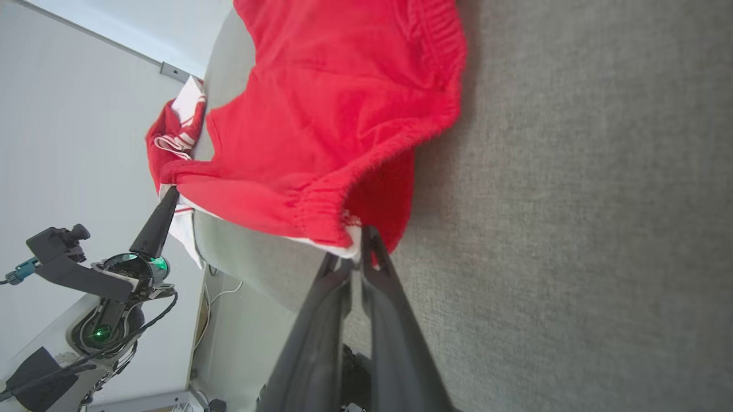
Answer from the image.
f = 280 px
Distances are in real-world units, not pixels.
How much distance lies between the spot at x=411, y=167 and the spot at x=629, y=277, point to point?
8.3 centimeters
How far into the scene is the spot at x=541, y=125, counting from the camera?
8.8 centimeters
Estimate depth: the spot at x=629, y=277.
7.5 centimeters
Which is closest to the camera between the spot at x=611, y=158 and the spot at x=438, y=269?
the spot at x=611, y=158
Could you check which is nearer to the camera, the spot at x=468, y=313 or the spot at x=583, y=155?
the spot at x=583, y=155
Checking: how far is the spot at x=438, y=269 from the spot at x=468, y=313?
2.0 centimeters
How far is it from the spot at x=541, y=125 over to the spot at x=611, y=158?
2.2 centimeters
